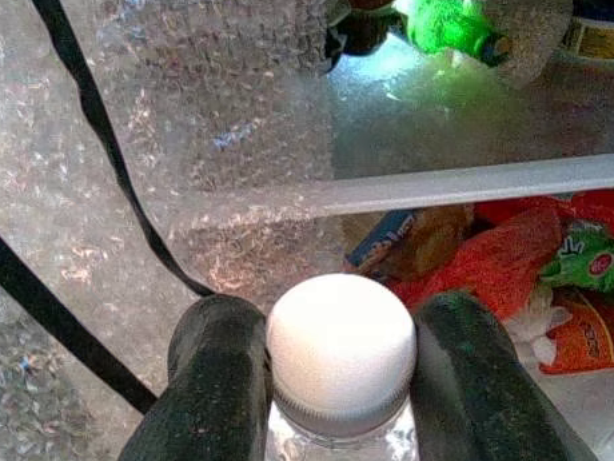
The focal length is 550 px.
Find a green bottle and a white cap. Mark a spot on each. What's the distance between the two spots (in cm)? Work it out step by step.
Green bottle: at (442, 23), depth ~ 50.7 cm
White cap: at (341, 342), depth ~ 9.0 cm
Offset in the image plane ~ 29.6 cm
Depth offset = 50.7 - 9.0 = 41.7 cm
Total distance = sqrt(offset in the image plane**2 + depth offset**2) = sqrt(29.6**2 + 41.7**2) = 51.1 cm
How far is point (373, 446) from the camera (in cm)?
10.6
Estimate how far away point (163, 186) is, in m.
0.24
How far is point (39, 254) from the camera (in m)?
0.19
